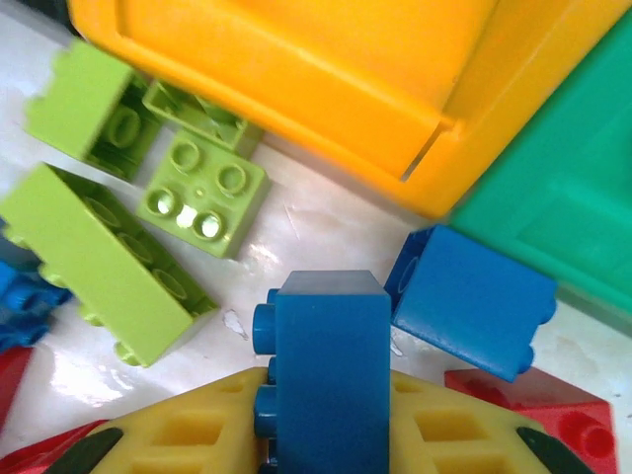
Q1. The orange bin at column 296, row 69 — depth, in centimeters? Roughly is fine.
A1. 10 cm

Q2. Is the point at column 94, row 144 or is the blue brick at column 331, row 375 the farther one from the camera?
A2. The point at column 94, row 144

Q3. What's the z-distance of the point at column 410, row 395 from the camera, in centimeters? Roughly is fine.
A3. 7 cm

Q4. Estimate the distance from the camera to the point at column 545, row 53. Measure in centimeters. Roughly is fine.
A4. 8 cm

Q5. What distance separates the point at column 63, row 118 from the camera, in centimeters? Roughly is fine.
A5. 11 cm

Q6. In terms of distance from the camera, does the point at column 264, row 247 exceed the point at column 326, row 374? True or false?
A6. True

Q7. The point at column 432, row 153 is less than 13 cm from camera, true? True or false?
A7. True

